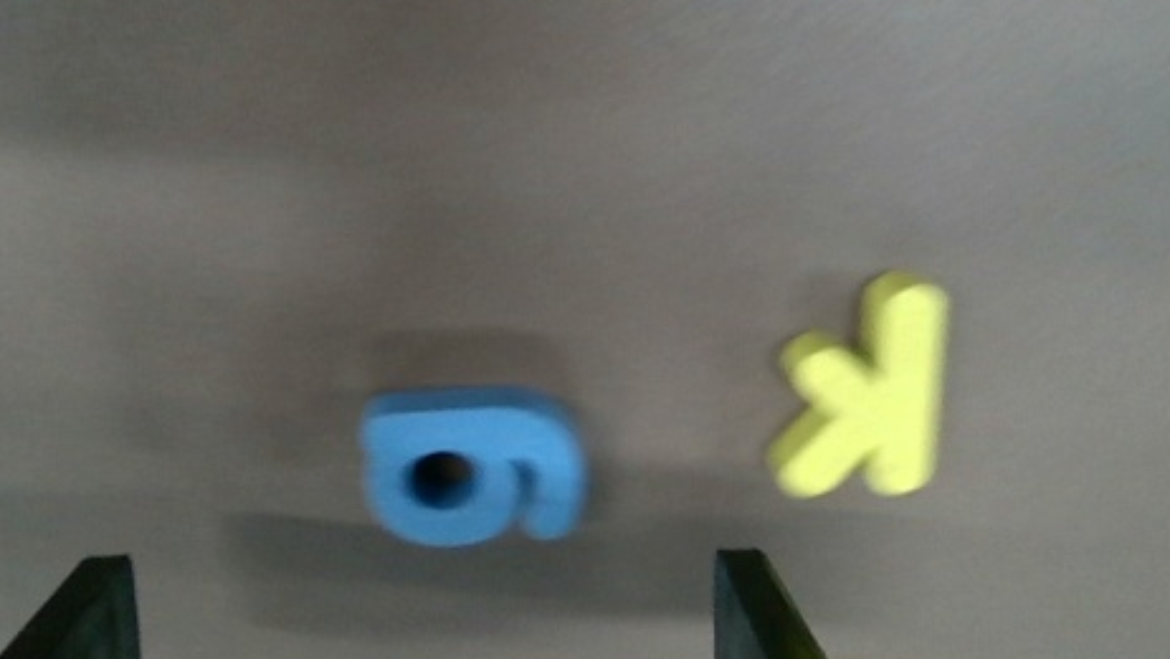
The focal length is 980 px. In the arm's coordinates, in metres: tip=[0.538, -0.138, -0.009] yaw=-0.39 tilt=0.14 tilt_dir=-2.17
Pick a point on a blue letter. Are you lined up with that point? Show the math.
Blue letter: at (467, 472)
Spot straight below the gripper: (427, 566)
Offset right in the picture ≈ 0.007 m
Offset up in the picture ≈ 0.020 m
Picture right, in the arm's axes = (cos(yaw), sin(yaw)) = (cos(-0.39), sin(-0.39)) = (0.925, -0.380)
Picture up, in the arm's axes = (-sin(yaw), cos(yaw)) = (0.380, 0.925)
Move = offset right · picture right + offset up · picture up = 0.007 · (0.925, -0.380) + 0.020 · (0.380, 0.925) = (0.014, 0.016) m
Goal = tip + move = (0.538, -0.138) + (0.014, 0.016) = (0.552, -0.122) m
Length of the move = √(0.014² + 0.016²) = 0.021 m
Lined up (within 0.02 m)? 0.021 ≥ 0.02, so no
